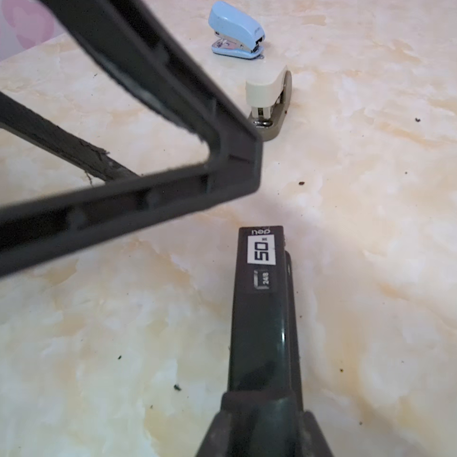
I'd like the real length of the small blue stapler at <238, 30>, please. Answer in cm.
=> Approximately 5.8 centimetres.
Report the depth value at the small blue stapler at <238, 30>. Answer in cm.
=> Approximately 32.1 centimetres.
